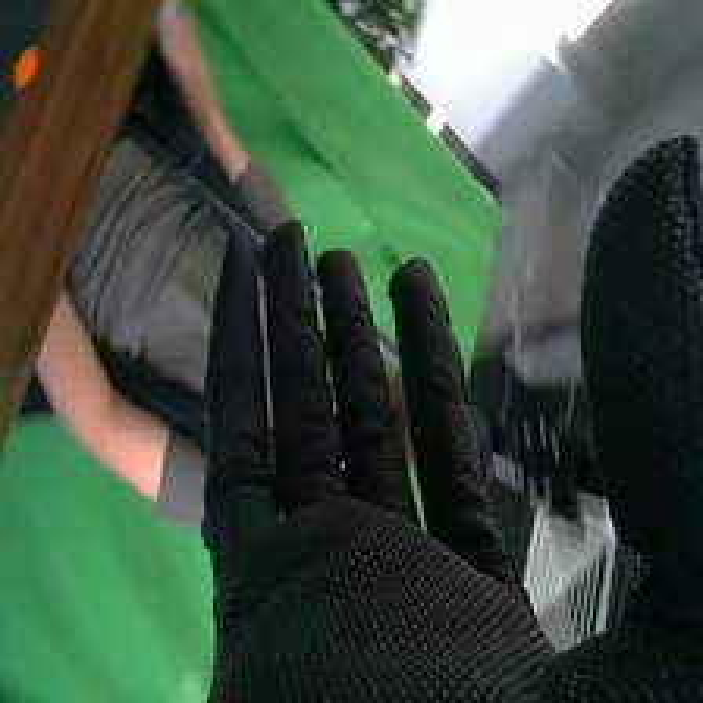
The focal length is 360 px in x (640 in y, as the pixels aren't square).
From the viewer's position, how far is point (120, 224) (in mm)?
656

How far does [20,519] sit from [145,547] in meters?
0.343

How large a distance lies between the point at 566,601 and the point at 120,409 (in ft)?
6.218

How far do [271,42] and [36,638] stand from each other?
1312 millimetres

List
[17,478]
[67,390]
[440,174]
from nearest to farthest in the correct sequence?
[67,390] → [17,478] → [440,174]

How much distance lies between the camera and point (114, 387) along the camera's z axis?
0.674 metres

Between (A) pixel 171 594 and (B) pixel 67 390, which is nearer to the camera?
(B) pixel 67 390

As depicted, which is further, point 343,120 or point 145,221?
point 343,120

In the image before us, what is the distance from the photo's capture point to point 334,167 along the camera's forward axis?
134.5 cm

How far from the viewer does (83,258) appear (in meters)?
0.639

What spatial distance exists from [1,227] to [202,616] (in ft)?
3.682

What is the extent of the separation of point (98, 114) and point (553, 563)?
202.7cm

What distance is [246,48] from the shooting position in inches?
49.37

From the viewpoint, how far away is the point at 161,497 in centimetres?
68.4

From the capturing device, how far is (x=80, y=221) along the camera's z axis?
350 millimetres

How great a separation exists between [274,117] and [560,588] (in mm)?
1779

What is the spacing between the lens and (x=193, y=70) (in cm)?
69.2

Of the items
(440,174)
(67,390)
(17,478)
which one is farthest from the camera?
(440,174)

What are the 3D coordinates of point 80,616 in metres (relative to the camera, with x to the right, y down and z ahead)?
(-0.847, 0.464, 1.082)

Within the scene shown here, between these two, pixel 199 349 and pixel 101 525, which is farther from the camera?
pixel 101 525

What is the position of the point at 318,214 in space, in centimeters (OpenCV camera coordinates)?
(-13.4, -27.8, 130.5)

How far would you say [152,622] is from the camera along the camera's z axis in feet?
3.746

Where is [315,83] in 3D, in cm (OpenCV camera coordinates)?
(-15.1, -57.0, 134.6)
